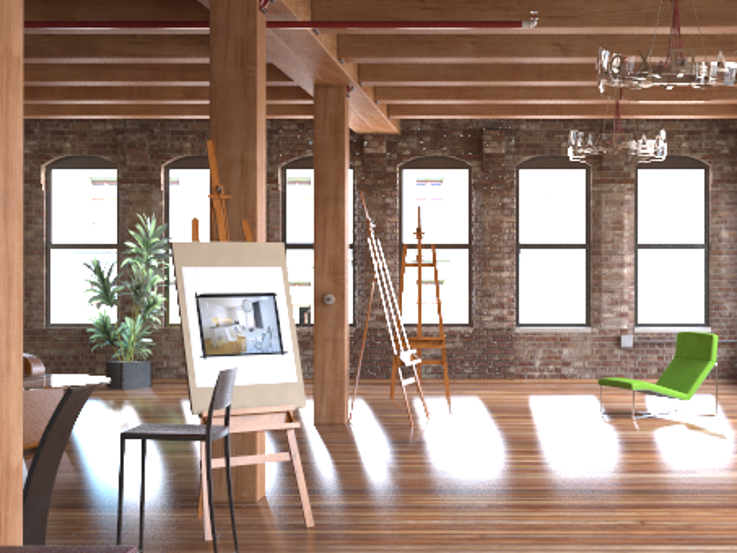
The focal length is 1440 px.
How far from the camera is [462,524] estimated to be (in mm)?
7968

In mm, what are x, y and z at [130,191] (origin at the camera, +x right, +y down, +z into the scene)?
(-2940, -1068, 18361)

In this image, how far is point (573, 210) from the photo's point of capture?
707 inches

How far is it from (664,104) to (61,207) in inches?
305

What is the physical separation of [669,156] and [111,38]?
8.29m

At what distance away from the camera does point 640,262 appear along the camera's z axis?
58.6 feet

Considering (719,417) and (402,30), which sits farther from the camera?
(719,417)

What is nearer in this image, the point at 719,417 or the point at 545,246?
the point at 719,417

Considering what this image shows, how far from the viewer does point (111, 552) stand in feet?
13.9

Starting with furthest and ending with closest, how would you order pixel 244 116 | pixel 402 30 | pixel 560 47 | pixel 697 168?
pixel 697 168 > pixel 560 47 > pixel 402 30 > pixel 244 116

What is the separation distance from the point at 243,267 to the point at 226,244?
154 millimetres

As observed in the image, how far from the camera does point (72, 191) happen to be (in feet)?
61.1

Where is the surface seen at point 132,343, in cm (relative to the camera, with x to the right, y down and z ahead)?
(-285, 82, 1793)

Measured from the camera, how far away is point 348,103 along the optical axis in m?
13.5

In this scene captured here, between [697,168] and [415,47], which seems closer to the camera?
[415,47]

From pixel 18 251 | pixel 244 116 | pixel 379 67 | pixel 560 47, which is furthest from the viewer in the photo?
pixel 379 67

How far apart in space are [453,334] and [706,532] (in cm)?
1040

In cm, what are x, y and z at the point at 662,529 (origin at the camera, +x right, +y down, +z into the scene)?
(159, 137, 771)

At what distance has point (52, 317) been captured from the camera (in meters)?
18.6

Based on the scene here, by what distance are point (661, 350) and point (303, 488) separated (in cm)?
1047

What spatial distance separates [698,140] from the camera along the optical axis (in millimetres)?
17576

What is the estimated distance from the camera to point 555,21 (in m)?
10.1

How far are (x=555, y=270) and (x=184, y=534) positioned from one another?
10761 millimetres
